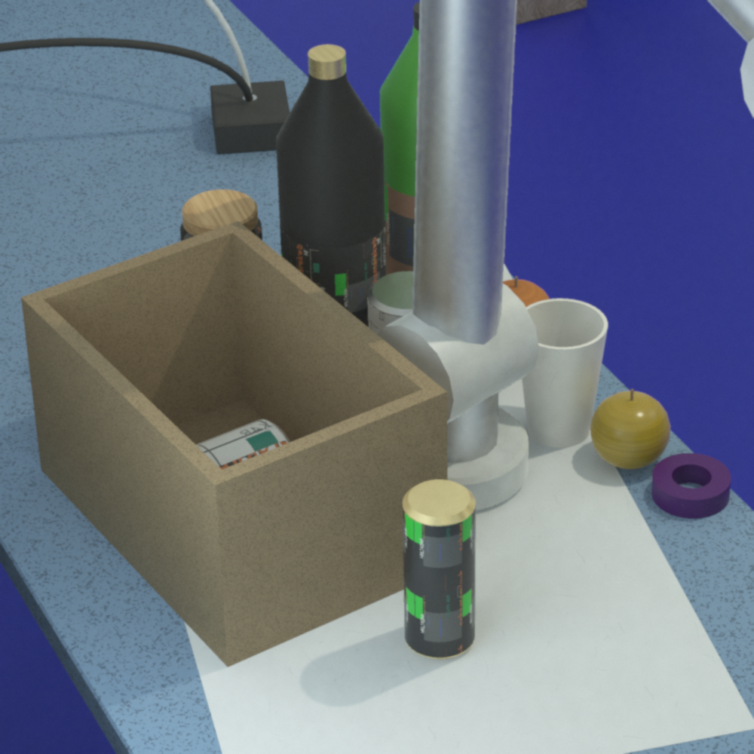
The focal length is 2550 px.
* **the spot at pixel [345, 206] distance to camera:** 6.8 ft.
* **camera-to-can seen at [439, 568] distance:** 6.1 ft.
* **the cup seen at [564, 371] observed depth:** 6.8 ft.
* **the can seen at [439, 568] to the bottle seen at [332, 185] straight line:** 1.2 ft.
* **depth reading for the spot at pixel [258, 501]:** 6.0 ft.
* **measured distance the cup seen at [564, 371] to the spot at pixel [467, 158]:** 0.8 ft.
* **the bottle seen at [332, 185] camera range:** 6.7 ft.
